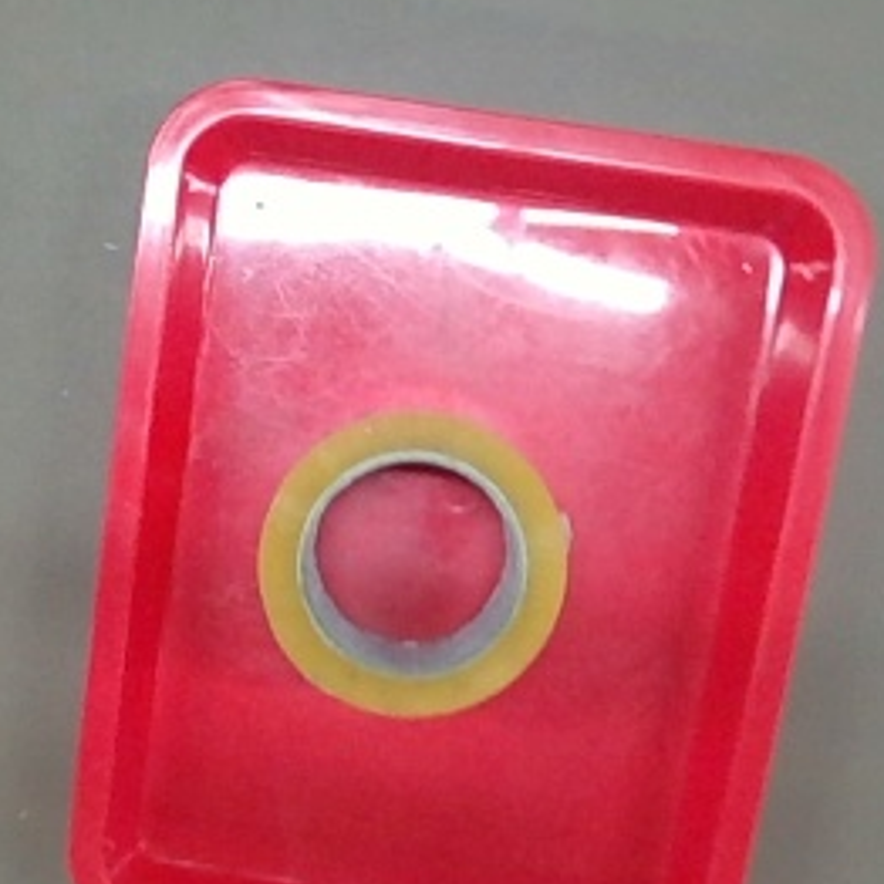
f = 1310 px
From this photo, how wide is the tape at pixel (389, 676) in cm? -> 11.7 cm.
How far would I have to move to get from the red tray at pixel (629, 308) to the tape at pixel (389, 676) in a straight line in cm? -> 16.8 cm.
